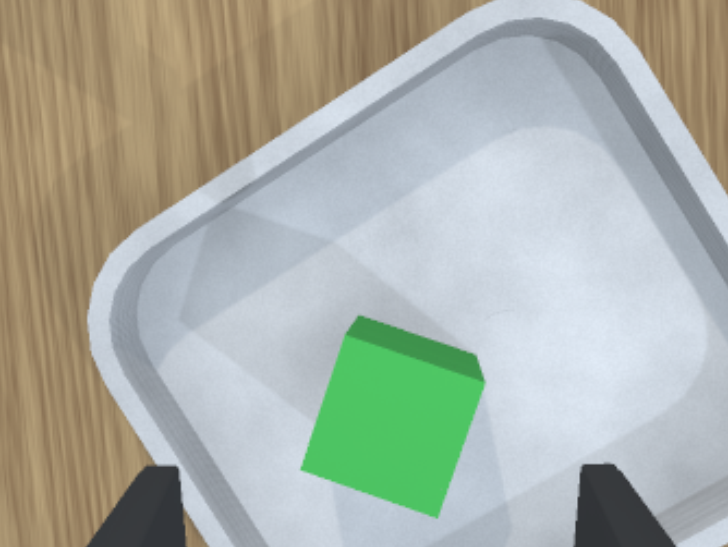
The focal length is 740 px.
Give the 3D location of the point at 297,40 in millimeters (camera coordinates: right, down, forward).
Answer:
(-20, -69, 219)

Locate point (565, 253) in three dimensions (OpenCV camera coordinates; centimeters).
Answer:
(5.9, -0.6, 21.4)

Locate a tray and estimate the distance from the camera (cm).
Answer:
(500, 260), 21.6 cm

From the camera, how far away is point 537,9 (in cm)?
19.1

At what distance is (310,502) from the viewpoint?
0.227m

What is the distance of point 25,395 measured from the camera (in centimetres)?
23.6

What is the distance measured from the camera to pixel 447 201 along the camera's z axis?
0.216 metres

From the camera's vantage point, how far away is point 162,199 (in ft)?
0.743

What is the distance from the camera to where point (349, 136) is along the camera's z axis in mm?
217

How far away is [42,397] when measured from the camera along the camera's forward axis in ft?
0.771

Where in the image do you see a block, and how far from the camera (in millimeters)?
[395, 415], 185 millimeters

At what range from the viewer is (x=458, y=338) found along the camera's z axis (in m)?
0.219
